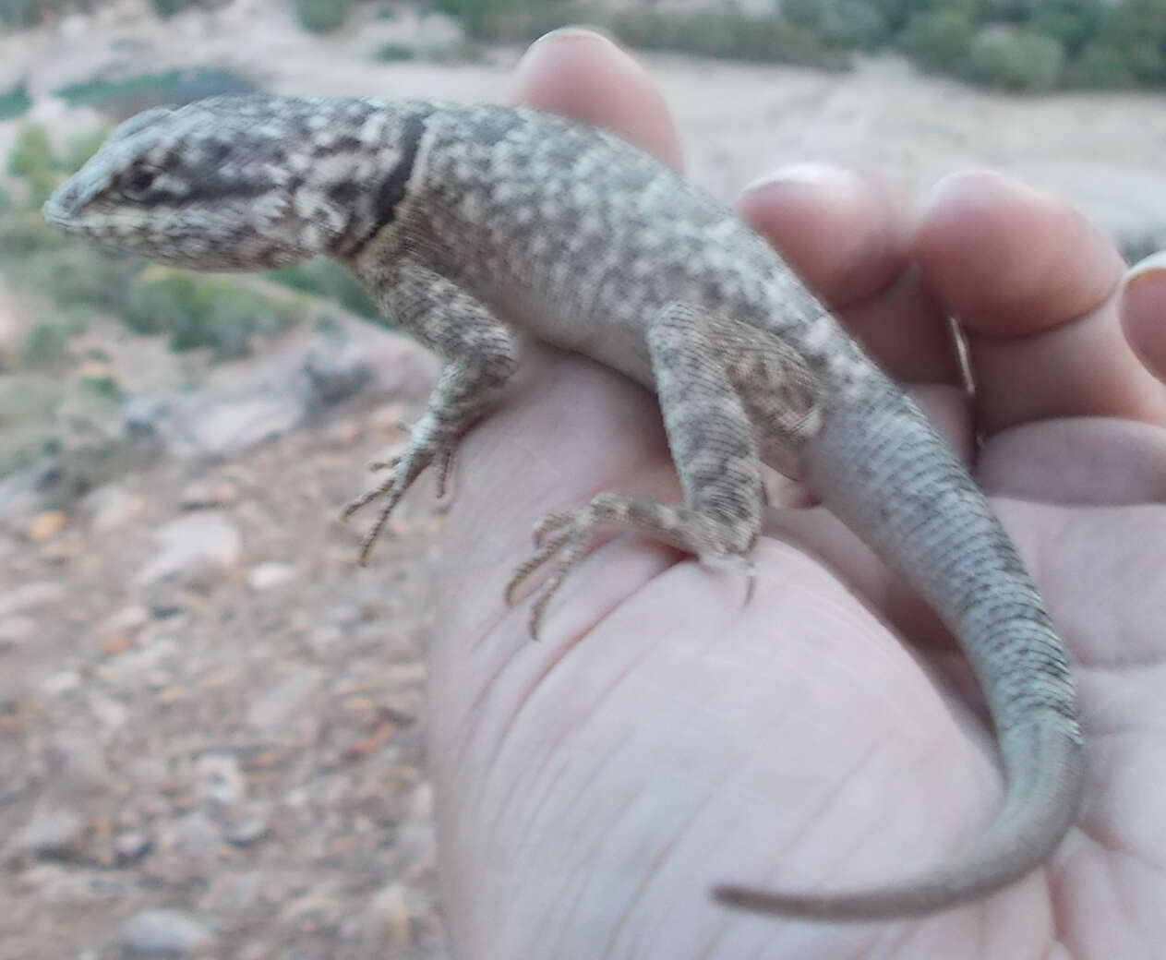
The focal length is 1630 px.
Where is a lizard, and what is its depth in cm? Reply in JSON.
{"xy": [645, 318], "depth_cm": 13.2}
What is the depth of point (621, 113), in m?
0.14
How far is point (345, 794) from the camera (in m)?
0.17
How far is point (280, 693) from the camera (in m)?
0.18
